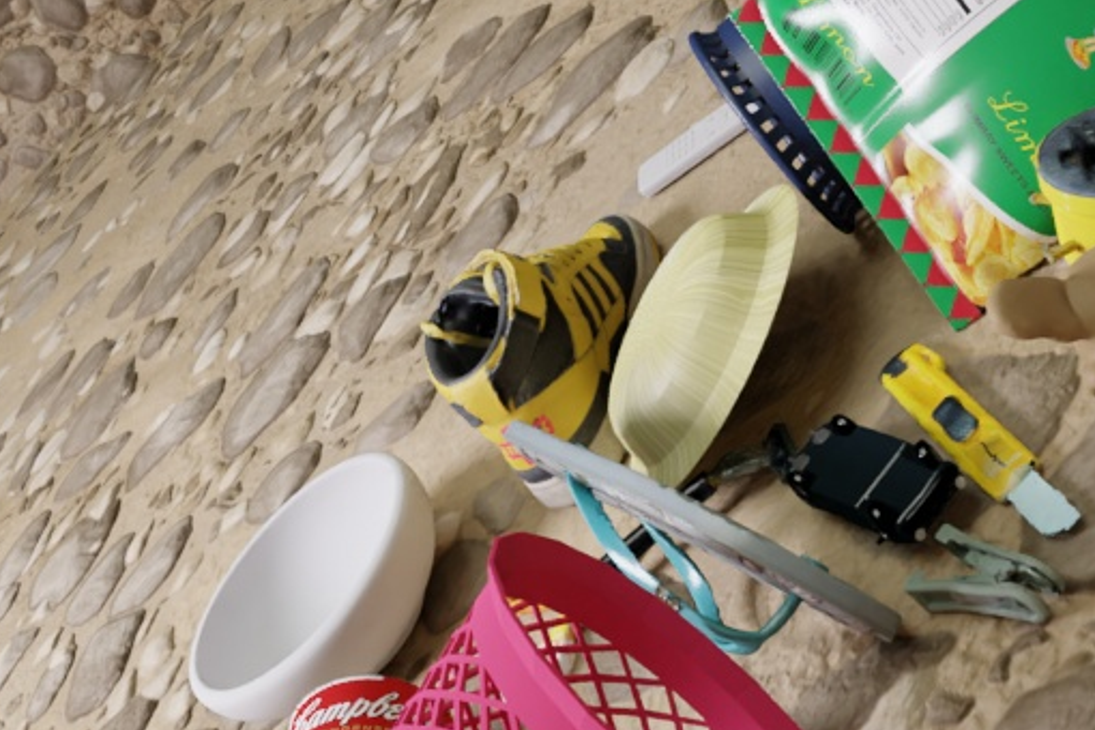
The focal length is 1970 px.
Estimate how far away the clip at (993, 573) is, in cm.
80.5
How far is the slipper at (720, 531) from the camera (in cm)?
89.7
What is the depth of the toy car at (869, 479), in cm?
88.9
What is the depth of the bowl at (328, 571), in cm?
114.3
